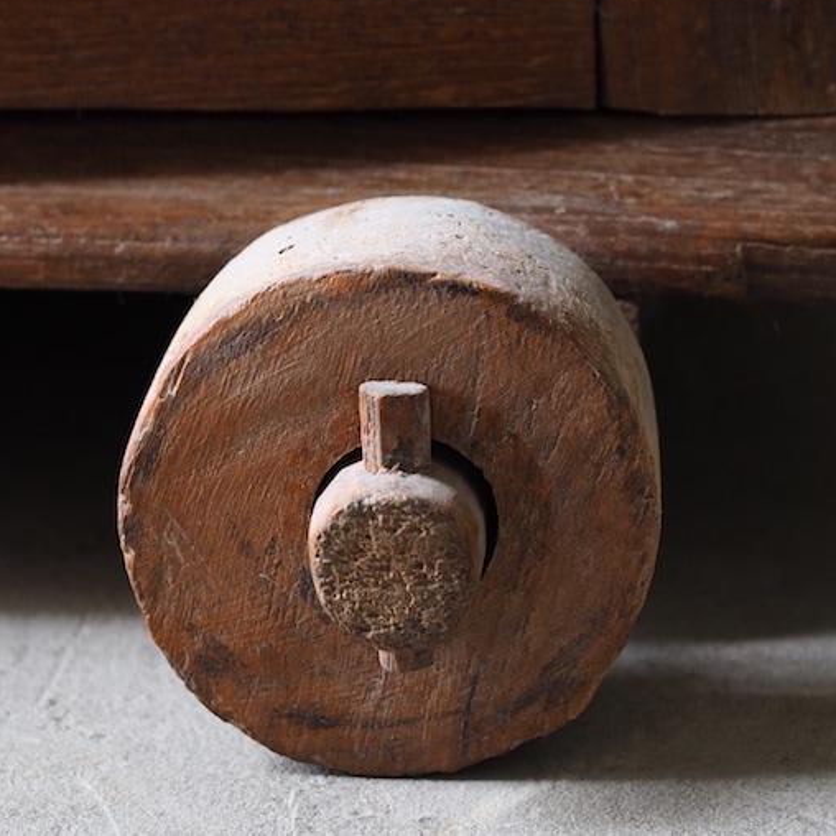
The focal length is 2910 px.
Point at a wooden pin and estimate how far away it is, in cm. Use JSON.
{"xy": [397, 534], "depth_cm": 58.4}
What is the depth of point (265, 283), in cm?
59.9
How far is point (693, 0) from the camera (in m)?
0.69
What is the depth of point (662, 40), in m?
0.70
